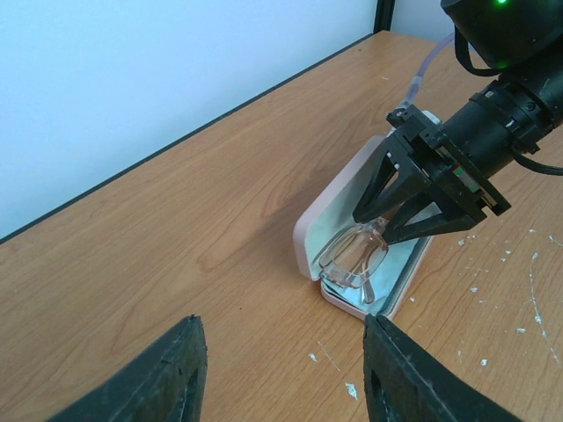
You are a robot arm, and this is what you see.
the open pink case located at (308,230) side relative to gripper (left/right) = right
the sunglasses located at (354,257) side-to-side offset from the gripper axis = 0.070 metres right
remaining stroke from fingertips to the sunglasses located at (354,257) = 0.215 metres
jaw tips to the open pink case located at (308,230) forward along the gripper's axis = 0.171 metres
